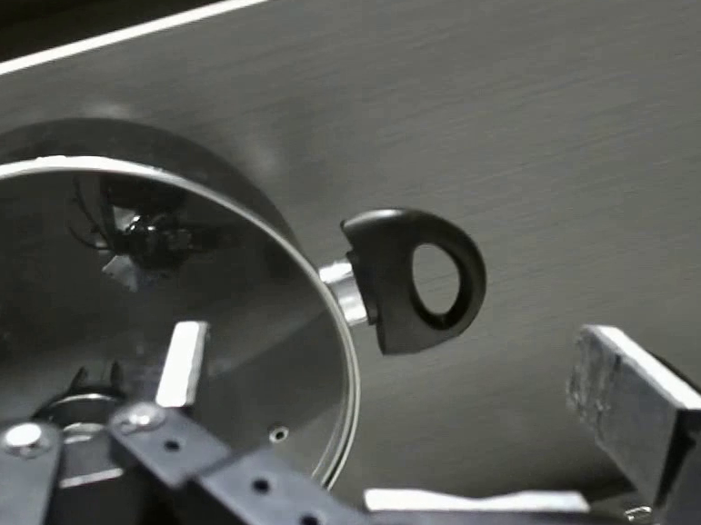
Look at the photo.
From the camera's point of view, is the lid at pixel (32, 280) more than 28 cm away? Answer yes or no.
yes
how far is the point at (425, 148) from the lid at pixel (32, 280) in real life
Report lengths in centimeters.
around 24.5 cm
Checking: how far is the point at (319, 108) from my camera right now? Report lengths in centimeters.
around 37.9 cm
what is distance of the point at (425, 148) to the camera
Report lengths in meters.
around 0.406 m
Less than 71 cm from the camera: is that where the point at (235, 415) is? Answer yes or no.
yes
